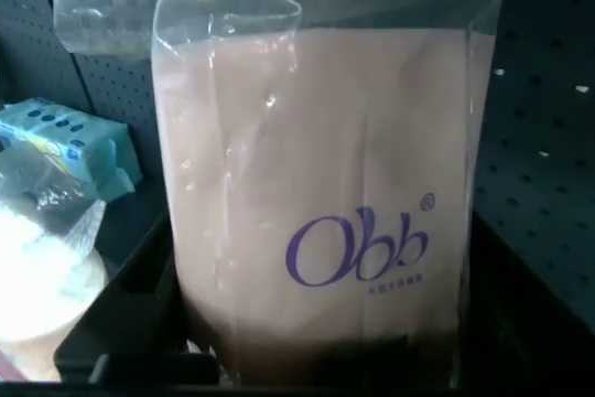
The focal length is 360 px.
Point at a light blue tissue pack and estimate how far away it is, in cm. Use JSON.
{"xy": [83, 141], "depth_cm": 52.1}
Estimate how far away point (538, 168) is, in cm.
28.6
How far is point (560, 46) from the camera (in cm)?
23.8
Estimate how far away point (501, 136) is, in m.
0.289
